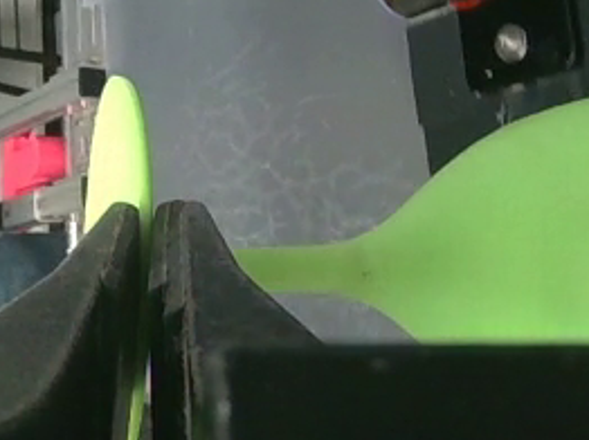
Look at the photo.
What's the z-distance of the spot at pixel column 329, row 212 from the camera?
~62.1 centimeters.
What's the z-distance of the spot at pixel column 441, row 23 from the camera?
~54.2 centimeters.
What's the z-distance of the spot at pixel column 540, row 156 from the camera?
~19.1 centimeters.
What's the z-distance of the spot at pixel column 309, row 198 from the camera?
~63.4 centimeters.
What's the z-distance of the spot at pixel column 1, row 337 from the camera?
~8.6 centimeters.
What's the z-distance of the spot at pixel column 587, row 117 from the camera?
~19.5 centimeters.
